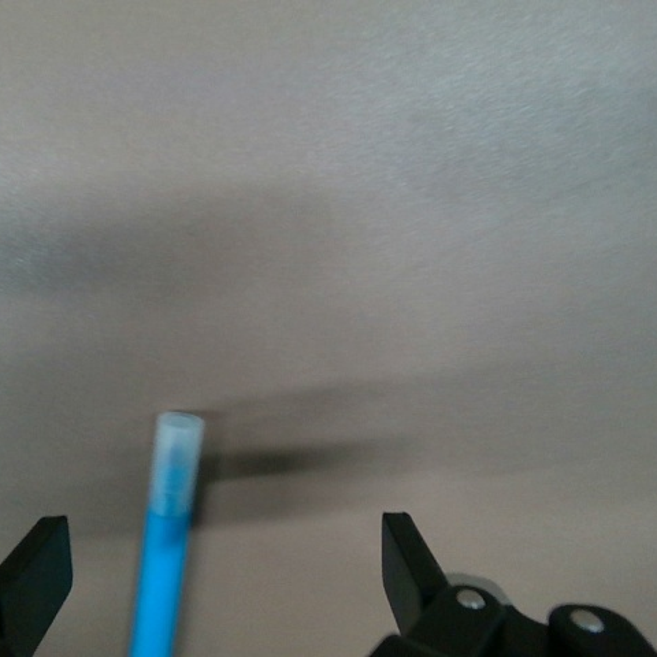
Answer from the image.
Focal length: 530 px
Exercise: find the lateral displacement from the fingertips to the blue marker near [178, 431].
Looks like 1.9 cm to the left.
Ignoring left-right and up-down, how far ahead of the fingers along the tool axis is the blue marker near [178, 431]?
Approx. 2.7 cm.
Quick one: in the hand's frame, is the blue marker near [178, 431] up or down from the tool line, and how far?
Shift 2.1 cm up.
